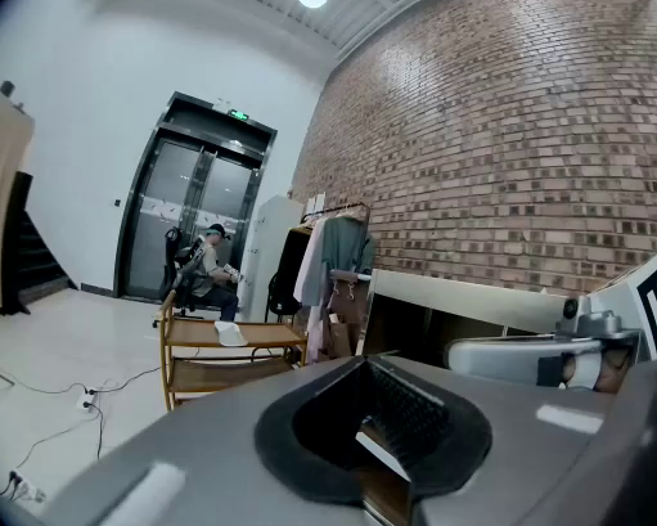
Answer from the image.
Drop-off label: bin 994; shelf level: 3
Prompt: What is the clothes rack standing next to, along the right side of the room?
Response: The clothes rack is standing next to the brick wall.

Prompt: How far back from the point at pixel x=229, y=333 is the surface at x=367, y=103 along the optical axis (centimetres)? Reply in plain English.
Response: It's 99.8 centimeters farther away.

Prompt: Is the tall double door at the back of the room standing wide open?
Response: No, it's closed.

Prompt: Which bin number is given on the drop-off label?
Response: Bin 994

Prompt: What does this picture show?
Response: It shows a wide-angle indoor view of a room with a brick wall, a glass double door, a seated person in a cap, a wooden shelf cart, a rack of clothes, and a grey surface with a black-rimmed opening up close.

